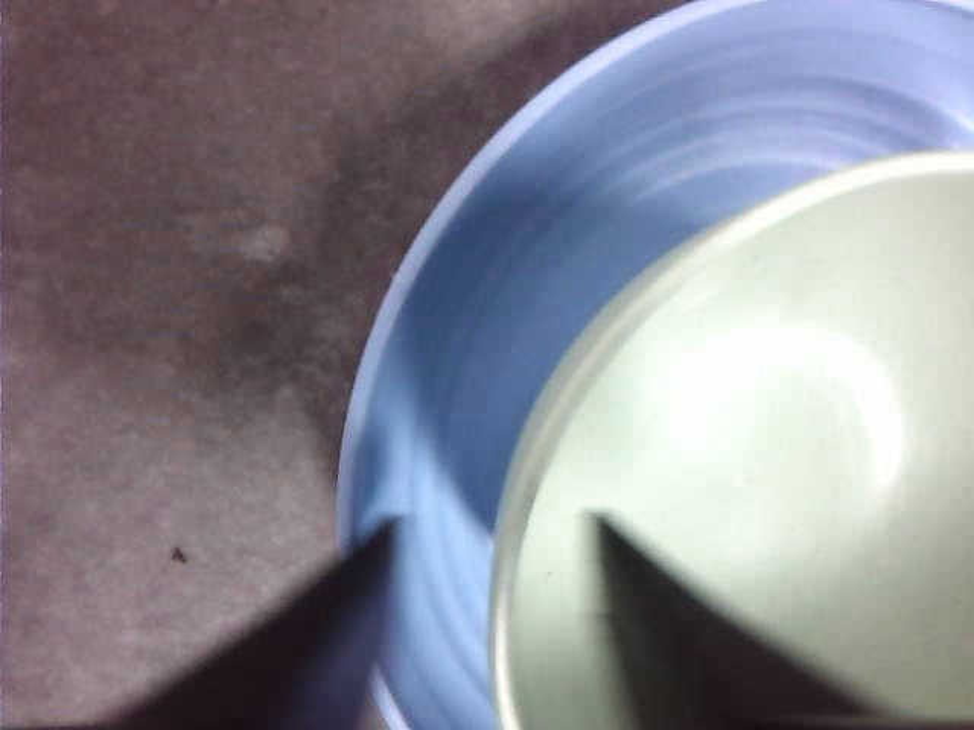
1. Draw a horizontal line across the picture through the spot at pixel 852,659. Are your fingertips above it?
yes
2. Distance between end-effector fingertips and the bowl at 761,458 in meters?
0.068 m
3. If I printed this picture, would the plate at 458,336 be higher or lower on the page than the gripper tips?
higher
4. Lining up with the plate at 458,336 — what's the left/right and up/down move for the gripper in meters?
left: 0.009 m; up: 0.027 m
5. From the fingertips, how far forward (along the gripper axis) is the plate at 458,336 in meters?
0.031 m
